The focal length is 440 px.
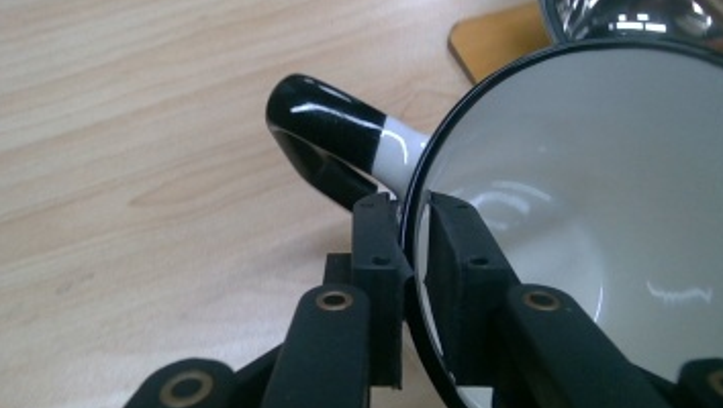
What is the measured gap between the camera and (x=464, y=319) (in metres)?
0.08

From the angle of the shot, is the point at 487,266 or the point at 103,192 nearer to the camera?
the point at 487,266

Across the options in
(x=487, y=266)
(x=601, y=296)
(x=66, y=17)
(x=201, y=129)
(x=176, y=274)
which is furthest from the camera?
(x=66, y=17)

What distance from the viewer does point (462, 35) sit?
0.754 feet

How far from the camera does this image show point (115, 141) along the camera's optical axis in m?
0.20

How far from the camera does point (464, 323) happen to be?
0.08m

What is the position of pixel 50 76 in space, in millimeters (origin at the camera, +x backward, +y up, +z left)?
(-214, 62, 151)

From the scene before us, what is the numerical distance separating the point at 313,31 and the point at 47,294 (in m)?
0.17

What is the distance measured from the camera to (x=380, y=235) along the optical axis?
3.51 inches

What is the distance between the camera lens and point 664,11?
0.21 m

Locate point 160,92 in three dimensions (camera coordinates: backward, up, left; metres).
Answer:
(-0.212, 0.053, 0.096)

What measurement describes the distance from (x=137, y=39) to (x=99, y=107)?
0.140 feet

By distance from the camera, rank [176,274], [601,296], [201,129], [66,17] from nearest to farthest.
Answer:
1. [601,296]
2. [176,274]
3. [201,129]
4. [66,17]

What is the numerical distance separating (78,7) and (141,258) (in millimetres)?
150

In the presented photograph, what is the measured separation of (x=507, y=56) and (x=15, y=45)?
24.7cm

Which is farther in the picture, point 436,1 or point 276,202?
point 436,1

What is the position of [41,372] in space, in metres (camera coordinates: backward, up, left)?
(-0.160, -0.061, 0.116)

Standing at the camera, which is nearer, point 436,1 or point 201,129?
point 201,129

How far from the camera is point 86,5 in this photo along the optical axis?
0.766 feet

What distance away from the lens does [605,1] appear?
0.21 meters

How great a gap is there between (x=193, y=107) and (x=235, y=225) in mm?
65

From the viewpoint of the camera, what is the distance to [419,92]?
217 mm

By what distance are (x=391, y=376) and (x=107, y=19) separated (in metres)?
0.24
